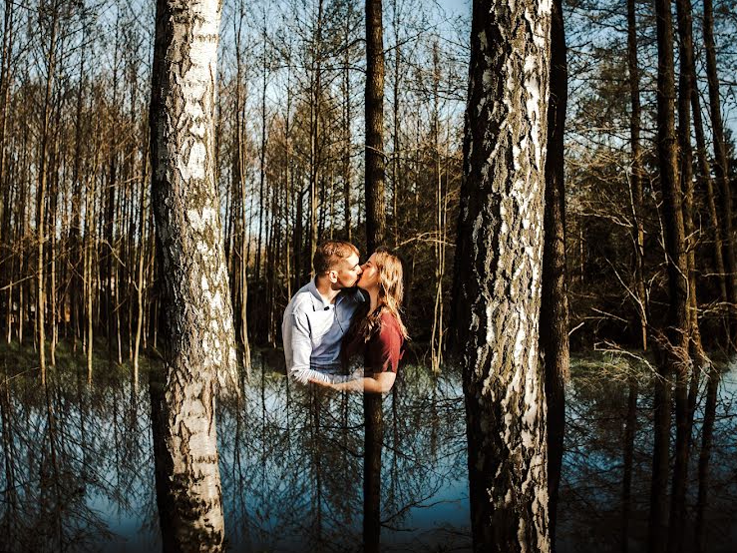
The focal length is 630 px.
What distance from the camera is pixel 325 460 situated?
5081 millimetres

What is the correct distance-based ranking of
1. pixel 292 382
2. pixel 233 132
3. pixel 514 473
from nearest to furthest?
pixel 514 473 → pixel 292 382 → pixel 233 132

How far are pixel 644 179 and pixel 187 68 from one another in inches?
471

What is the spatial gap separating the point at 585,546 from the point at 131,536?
8.44 ft

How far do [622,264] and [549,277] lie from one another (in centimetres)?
716

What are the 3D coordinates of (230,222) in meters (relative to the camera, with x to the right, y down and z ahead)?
(-3.71, -1.47, 16.76)

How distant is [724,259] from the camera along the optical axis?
47.3 feet

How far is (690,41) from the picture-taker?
1069 cm

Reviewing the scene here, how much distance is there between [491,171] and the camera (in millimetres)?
3256

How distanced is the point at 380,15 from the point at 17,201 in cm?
1324

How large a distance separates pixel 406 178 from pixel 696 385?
26.4 ft

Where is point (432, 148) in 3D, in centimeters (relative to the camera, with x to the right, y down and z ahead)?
(100, -202, 986)

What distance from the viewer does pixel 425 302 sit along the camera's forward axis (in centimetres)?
1522

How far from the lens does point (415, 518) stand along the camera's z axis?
3842mm

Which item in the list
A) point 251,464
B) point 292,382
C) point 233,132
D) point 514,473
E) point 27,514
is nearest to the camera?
point 514,473

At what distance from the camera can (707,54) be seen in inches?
546

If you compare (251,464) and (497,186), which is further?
(251,464)

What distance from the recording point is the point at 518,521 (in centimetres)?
309

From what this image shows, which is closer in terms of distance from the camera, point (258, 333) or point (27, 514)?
point (27, 514)

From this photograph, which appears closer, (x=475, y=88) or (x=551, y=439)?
(x=475, y=88)

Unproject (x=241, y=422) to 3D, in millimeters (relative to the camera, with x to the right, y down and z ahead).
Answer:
(-1321, 1522, 6508)

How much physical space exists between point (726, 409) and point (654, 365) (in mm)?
3666

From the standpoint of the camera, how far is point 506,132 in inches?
128
